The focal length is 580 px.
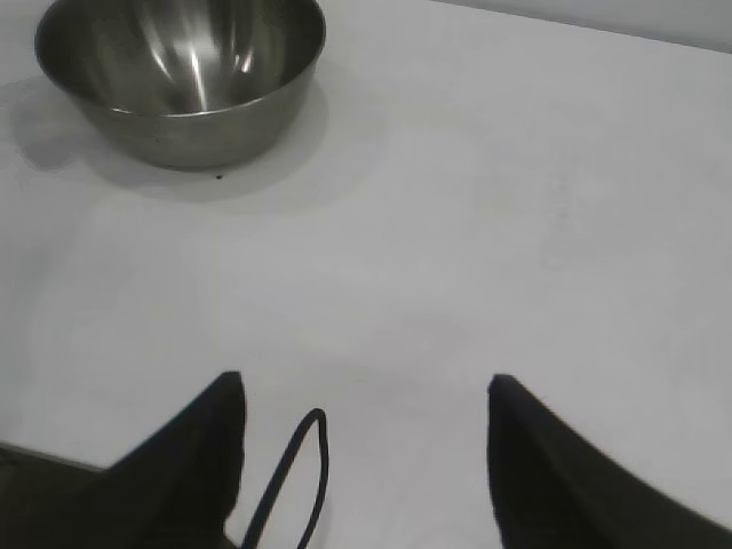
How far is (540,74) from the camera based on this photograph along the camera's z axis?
586mm

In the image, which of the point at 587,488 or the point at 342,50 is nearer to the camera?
the point at 587,488

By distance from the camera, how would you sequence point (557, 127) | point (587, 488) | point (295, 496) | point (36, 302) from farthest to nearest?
point (557, 127) > point (36, 302) > point (295, 496) > point (587, 488)

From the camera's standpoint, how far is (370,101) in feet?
1.780

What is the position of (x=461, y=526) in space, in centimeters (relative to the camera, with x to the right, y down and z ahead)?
(4.9, 14.1, 31.5)

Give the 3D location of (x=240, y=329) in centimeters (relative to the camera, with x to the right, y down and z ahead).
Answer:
(-8.3, 4.4, 37.9)

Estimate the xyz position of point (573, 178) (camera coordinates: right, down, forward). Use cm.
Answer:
(17.0, -6.9, 49.3)

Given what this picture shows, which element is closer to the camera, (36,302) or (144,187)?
(36,302)

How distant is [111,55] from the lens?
50.6 centimetres

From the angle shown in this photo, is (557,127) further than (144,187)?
Yes

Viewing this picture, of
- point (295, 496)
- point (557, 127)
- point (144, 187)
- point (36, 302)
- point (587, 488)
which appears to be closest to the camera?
point (587, 488)

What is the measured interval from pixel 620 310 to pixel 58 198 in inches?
16.31

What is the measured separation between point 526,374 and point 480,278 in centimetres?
7.8

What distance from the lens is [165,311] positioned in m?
0.384

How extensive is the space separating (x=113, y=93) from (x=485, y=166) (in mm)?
320

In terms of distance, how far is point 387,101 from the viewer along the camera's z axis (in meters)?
0.544

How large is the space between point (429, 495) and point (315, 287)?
15.4 cm

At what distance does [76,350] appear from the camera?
36.3 centimetres

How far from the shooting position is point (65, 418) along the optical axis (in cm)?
33.6

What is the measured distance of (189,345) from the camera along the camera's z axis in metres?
0.370

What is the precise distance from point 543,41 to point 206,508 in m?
0.632

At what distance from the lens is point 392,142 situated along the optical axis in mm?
507

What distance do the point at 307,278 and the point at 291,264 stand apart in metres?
0.017
